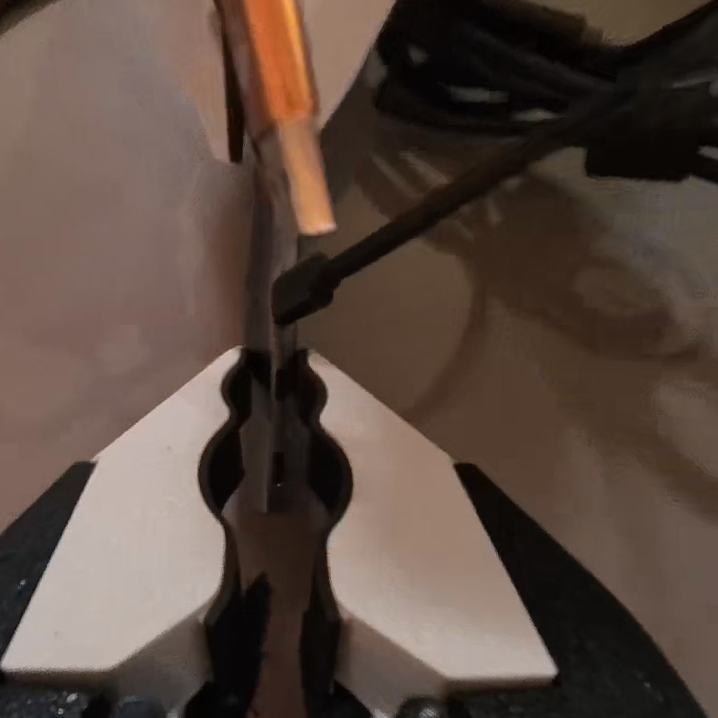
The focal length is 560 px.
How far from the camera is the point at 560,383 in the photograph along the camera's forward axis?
0.176 m

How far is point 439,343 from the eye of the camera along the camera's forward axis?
0.566ft

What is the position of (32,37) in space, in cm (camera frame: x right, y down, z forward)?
(-10.1, -9.7, 16.6)

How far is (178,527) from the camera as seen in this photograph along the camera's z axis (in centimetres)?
7.7

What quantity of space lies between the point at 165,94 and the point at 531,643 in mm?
172

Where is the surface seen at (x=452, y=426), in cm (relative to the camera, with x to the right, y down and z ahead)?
(2.6, 2.1, 17.0)

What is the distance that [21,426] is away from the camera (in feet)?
0.499

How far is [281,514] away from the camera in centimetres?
16.0

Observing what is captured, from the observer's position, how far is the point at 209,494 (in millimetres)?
88

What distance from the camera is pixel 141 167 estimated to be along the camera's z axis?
0.166 meters

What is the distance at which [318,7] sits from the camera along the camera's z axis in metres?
0.095

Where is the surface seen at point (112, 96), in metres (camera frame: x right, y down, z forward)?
(-0.076, -0.079, 0.167)

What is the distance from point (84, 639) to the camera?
59mm
